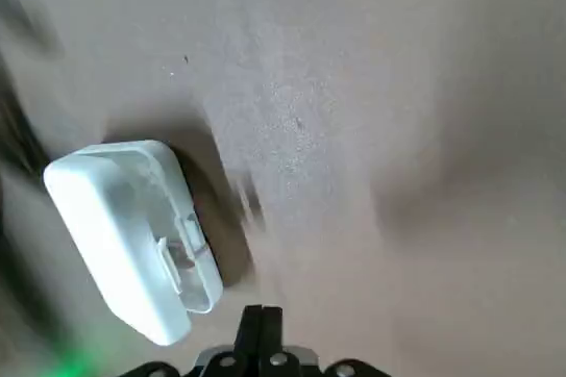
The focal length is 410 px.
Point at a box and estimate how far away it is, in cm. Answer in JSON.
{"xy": [124, 235], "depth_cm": 20.3}
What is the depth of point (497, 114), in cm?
14.0
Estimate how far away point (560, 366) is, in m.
0.174
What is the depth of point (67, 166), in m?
0.204
